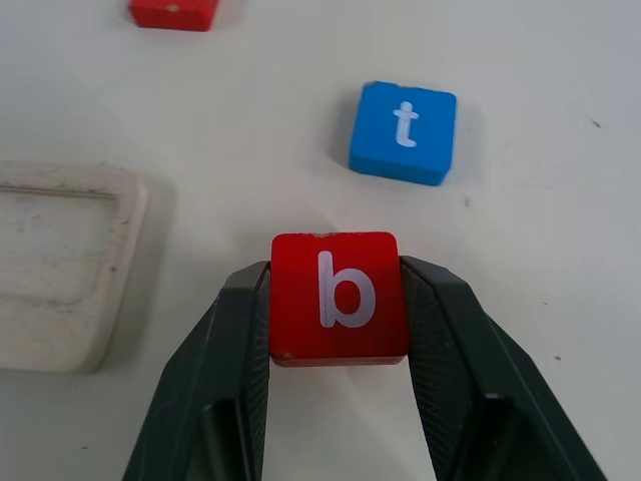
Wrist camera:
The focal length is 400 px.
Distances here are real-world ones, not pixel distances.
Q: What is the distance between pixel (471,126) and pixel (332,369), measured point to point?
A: About 10 cm.
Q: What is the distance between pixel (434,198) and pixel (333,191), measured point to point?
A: About 3 cm.
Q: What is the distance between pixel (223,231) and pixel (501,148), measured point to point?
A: About 10 cm.
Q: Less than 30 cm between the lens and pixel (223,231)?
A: yes
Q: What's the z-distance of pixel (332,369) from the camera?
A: About 10 cm from the camera.
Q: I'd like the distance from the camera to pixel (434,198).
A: Pixel (434,198) sits about 13 cm away.
